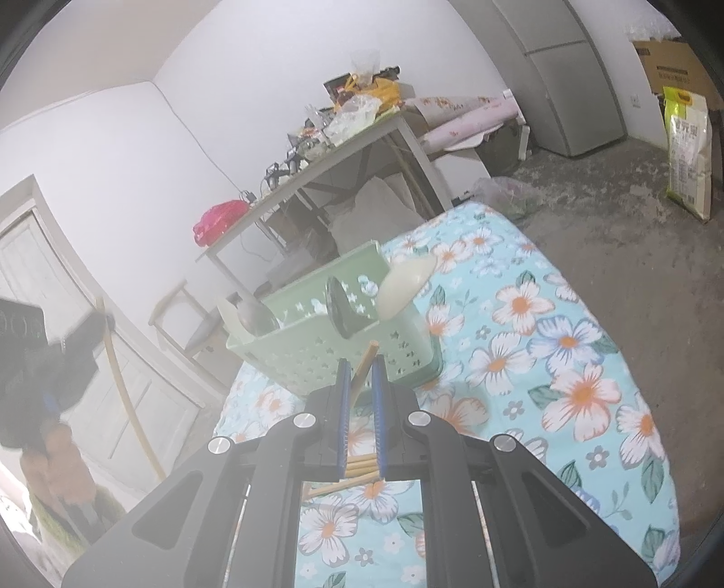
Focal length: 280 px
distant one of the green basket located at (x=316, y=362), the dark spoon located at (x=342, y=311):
green basket
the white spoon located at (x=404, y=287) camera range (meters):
0.17
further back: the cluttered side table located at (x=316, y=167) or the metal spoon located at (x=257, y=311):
cluttered side table
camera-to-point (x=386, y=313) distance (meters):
0.18
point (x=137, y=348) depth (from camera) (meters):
1.37
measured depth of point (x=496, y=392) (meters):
0.21
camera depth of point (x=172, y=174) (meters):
1.77
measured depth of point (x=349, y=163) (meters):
1.84
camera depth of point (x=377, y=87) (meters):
1.42
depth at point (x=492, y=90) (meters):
1.51
